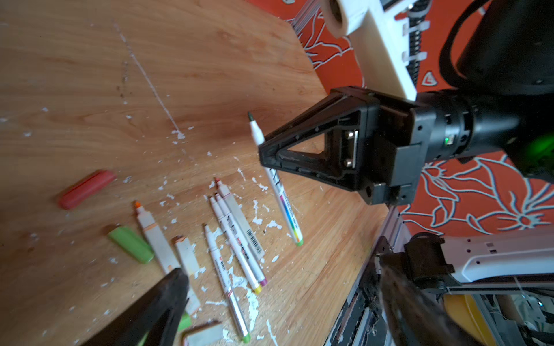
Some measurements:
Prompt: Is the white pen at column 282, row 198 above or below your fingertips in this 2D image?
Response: above

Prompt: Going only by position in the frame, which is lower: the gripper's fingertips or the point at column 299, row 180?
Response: the gripper's fingertips

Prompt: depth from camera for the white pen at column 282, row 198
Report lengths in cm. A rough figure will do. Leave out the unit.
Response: 17

